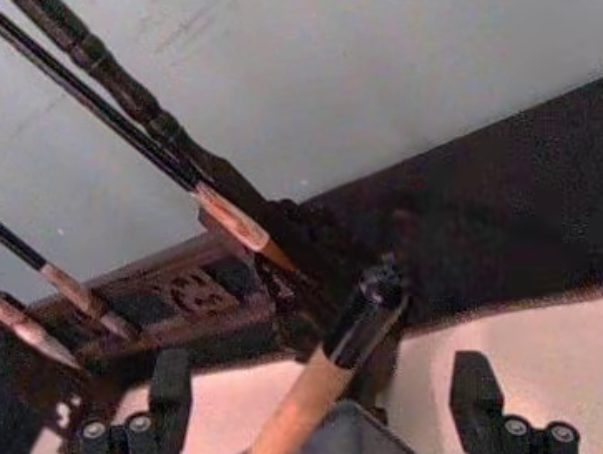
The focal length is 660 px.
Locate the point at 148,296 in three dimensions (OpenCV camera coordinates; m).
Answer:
(-0.084, 0.038, 0.364)

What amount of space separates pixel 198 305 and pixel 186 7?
0.190m

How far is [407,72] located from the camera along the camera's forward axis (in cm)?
39.8

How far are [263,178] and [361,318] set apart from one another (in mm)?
329

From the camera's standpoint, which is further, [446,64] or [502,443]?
[446,64]

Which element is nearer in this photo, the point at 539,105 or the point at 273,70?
the point at 539,105

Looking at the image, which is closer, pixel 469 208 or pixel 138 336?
pixel 469 208

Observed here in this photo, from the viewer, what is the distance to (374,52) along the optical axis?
39.4 centimetres

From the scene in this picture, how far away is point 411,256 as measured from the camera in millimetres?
371

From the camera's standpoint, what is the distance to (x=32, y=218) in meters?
0.658

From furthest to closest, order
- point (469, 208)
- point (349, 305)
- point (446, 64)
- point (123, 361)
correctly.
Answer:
point (123, 361), point (446, 64), point (469, 208), point (349, 305)

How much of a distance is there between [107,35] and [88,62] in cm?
22.5

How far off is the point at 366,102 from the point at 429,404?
20.6cm

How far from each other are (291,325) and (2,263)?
0.575m

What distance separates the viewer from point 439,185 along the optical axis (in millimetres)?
395

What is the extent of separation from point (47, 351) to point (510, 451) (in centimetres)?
35.8

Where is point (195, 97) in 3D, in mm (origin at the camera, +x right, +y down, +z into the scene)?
(-77, -94, 465)

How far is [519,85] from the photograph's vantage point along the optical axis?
0.383 meters

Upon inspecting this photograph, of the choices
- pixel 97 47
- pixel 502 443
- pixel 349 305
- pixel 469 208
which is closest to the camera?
pixel 502 443

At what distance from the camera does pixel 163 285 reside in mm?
349

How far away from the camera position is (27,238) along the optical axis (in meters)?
0.692

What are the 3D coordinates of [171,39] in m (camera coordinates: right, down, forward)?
(-0.087, -0.127, 0.430)

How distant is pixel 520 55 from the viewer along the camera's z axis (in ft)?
1.207
